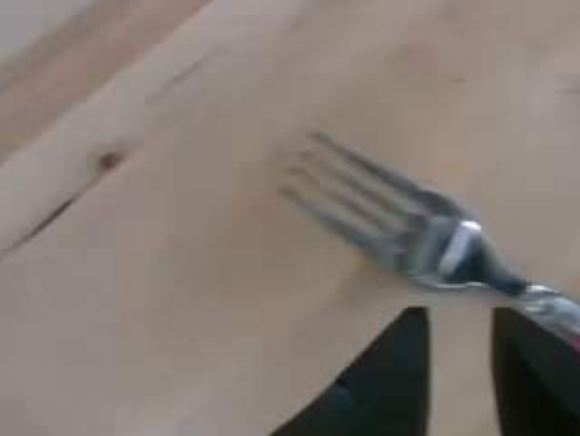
Q1. What's the distance to the spot at (467,37) from the camera position? A rough figure will do.
A1. Around 17 cm

Q2. What distance separates the spot at (225,26) from the camera? A rough figure will do.
A2. Around 18 cm

Q3. what depth is the spot at (101,114) at
A rough figure will do.
A3. Around 18 cm

Q4. Estimate the distance from the camera to the spot at (465,422). A rough figure will do.
A4. Around 17 cm

Q5. I want to know how far the spot at (467,37) is from the spot at (465,422). A rough figure will do.
A5. Around 12 cm

Q6. Estimate the distance from the camera to the spot at (447,145). A rough figure will do.
A6. Around 17 cm

